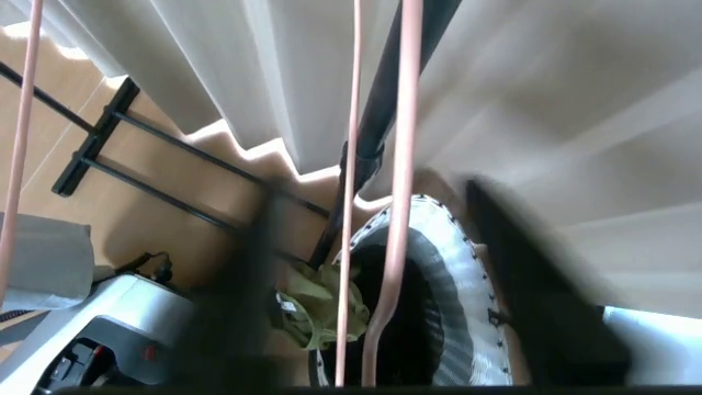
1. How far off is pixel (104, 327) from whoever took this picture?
about 68.8 cm
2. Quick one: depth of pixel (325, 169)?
about 107.6 cm
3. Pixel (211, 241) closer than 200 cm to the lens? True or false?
true
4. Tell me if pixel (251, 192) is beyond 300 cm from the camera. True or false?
false
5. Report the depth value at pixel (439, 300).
about 86.1 cm
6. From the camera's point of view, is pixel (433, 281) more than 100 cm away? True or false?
false
